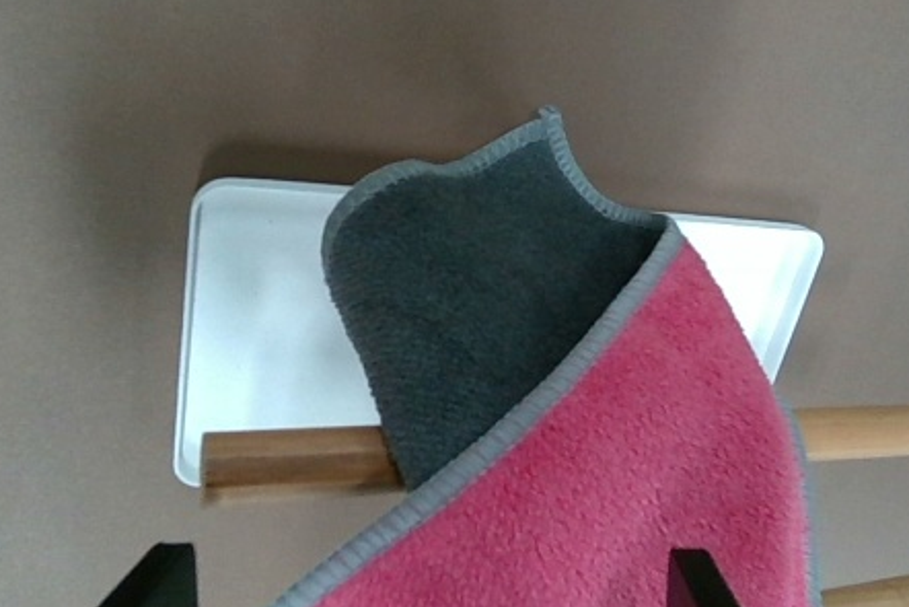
### Is the target, the cloth at 580,523, left or right of where the fingers are?
Right.

